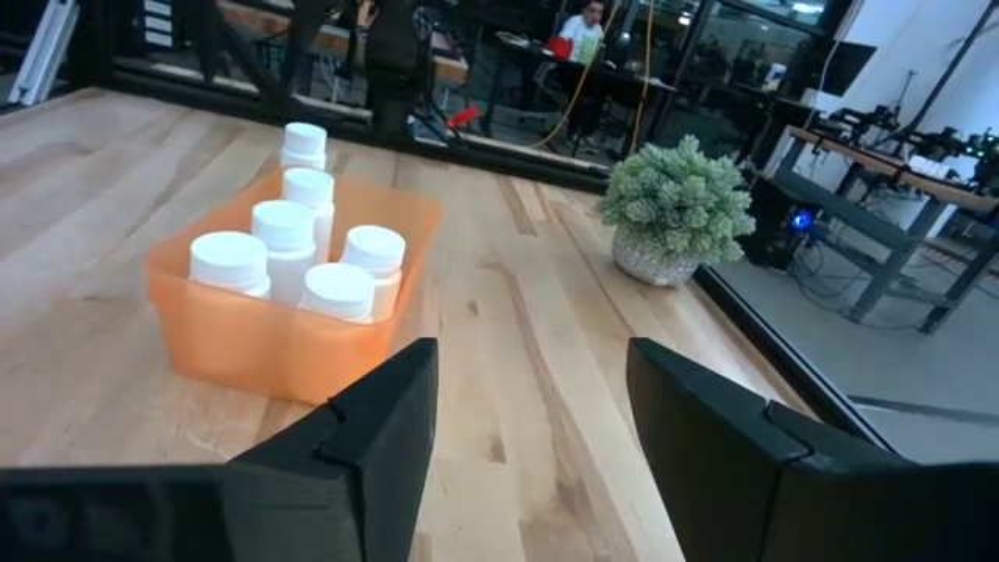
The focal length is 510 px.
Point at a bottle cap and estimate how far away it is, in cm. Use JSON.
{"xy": [337, 295], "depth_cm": 26.6}
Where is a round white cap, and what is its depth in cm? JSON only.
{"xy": [227, 252], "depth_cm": 26.8}
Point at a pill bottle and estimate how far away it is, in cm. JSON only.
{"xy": [283, 217], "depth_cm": 30.9}
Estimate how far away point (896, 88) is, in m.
3.206
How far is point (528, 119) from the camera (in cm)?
349.4
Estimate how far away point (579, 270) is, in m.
0.526
